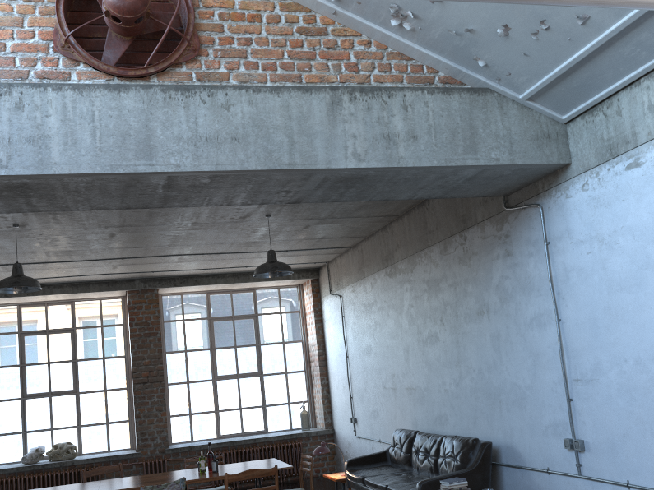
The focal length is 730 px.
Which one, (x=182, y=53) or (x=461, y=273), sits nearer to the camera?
(x=182, y=53)

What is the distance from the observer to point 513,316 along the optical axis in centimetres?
722

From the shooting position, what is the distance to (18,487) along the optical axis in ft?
38.9

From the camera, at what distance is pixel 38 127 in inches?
201

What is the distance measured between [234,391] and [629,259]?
9834 millimetres

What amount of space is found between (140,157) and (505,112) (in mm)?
3005

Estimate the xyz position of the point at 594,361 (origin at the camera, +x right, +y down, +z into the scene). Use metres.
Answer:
(2.21, 0.96, 6.02)

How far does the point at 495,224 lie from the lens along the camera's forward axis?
7492mm

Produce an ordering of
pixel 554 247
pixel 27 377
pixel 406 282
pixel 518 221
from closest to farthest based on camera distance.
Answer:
pixel 554 247
pixel 518 221
pixel 406 282
pixel 27 377

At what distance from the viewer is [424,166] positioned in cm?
585

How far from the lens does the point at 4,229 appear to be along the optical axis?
27.9ft

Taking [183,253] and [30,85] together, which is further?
[183,253]

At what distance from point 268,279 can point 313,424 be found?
10.0 ft

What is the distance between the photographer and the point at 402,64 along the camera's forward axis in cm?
609

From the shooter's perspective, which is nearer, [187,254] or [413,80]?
[413,80]

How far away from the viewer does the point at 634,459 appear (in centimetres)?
559

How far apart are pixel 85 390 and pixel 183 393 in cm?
177

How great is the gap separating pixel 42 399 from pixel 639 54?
11606mm

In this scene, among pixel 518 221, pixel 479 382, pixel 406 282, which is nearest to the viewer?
pixel 518 221

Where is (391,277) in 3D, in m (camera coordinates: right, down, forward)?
(0.91, 0.46, 10.39)

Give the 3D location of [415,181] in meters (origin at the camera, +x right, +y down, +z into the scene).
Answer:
(0.76, -0.55, 6.29)

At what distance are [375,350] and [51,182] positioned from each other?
6.84 metres

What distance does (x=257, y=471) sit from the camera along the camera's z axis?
24.0ft
